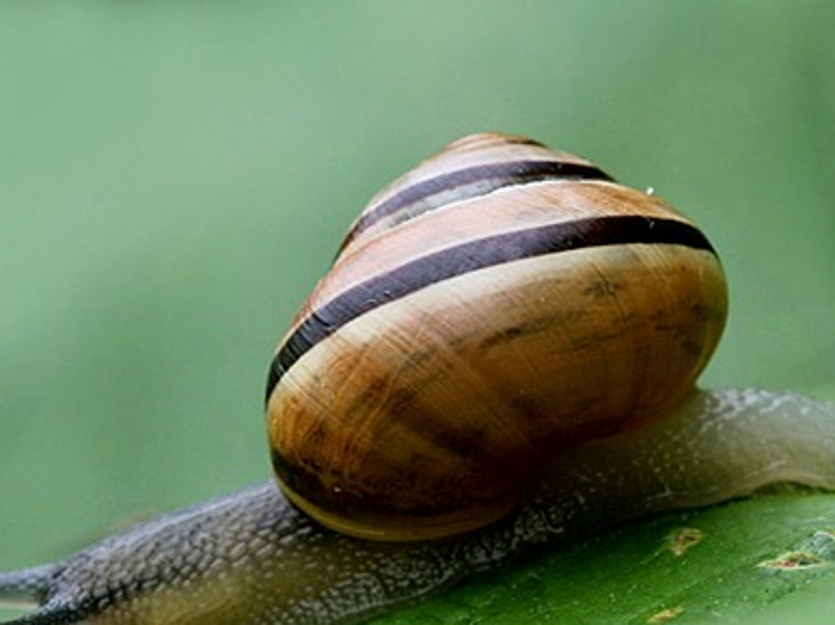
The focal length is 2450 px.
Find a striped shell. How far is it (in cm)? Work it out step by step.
Position in the image: (486, 337)
Edge pixels: (275, 470), (680, 216)
Apparent size = √((680 - 275)² + (470 - 216)²) = 478 px
Physical size ≈ 2.1 cm
Depth = focal length × physical size / apparent size = 2450 × 2.1 / 478 = 10.8 cm
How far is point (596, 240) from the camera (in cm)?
10.5
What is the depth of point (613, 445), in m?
0.114
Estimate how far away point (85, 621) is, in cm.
11.7
